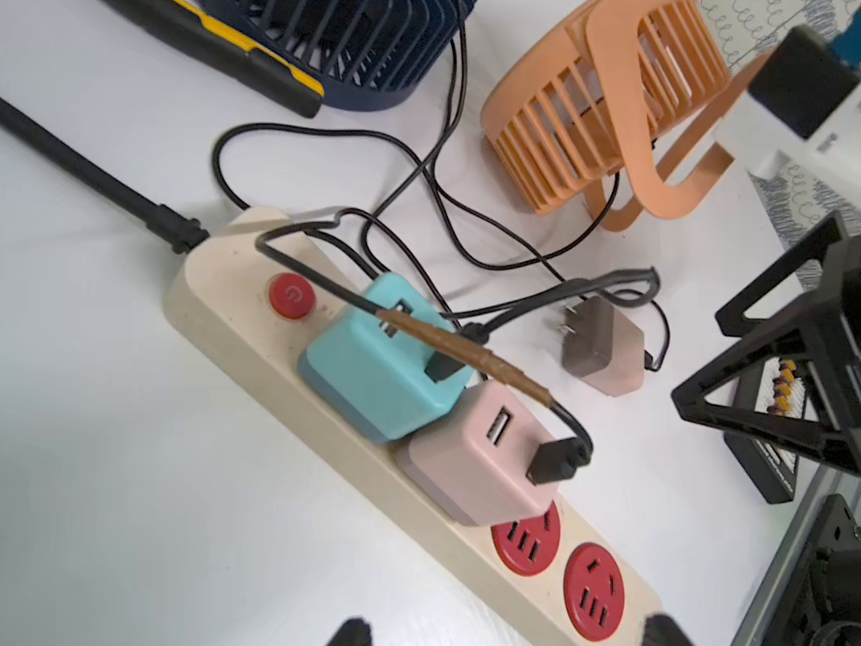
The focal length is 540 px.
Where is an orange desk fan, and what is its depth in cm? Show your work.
Location: (627, 66)
Opposite edges: (554, 28), (703, 197)
Span in the image = √((703 − 554)² + (197 − 28)²) = 225 px
Physical span ≈ 10.6 cm
Depth = focal length × physical span / span in the image = 540 × 10.6 / 225 = 25.4 cm
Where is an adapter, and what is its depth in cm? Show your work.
Location: (606, 341)
Opposite edges: (600, 390), (609, 302)
Span in the image = √((609 − 600)² + (390 − 302)²) = 88 px
Physical span ≈ 4.9 cm
Depth = focal length × physical span / span in the image = 540 × 4.9 / 88 = 30.1 cm
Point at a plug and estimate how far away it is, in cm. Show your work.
Location: (467, 458)
Opposite edges: (445, 417), (536, 515)
Span in the image = √((536 − 445)² + (515 − 417)²) = 134 px
Physical span ≈ 4.1 cm
Depth = focal length × physical span / span in the image = 540 × 4.1 / 134 = 16.5 cm
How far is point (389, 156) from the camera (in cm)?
28.1
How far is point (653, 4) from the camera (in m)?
0.256
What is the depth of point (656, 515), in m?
0.325
